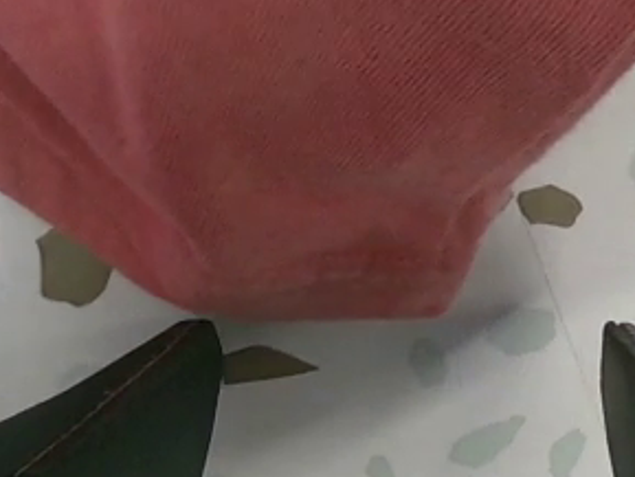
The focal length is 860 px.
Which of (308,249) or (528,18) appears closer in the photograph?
(528,18)

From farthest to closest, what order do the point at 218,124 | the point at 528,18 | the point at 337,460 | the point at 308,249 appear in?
the point at 337,460, the point at 308,249, the point at 218,124, the point at 528,18

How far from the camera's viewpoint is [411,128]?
0.311ft

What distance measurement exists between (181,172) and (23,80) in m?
0.04

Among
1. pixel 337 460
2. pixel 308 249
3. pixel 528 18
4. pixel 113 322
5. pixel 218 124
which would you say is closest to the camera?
pixel 528 18

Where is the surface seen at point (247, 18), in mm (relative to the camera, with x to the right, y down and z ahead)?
(-7, -23, 91)

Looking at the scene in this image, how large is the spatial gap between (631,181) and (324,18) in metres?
0.10

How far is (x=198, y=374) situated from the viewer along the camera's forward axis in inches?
5.52

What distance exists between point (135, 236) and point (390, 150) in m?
0.06

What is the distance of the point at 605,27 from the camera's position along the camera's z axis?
0.08m

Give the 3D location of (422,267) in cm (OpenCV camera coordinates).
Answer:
(1.8, 0.5, 14.1)

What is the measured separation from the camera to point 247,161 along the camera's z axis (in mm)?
105

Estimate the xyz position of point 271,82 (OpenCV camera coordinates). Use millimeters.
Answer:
(-5, -17, 95)

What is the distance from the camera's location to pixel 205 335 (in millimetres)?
144

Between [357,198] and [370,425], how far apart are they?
0.239 ft

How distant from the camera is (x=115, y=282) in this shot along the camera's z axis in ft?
0.49

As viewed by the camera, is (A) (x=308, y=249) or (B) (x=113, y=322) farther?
(B) (x=113, y=322)

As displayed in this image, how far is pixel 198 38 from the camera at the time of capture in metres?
0.09

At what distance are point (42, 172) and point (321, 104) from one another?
2.40 inches

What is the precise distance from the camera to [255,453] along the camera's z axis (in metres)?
0.17

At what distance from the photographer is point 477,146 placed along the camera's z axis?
0.315ft

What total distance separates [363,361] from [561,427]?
50 millimetres
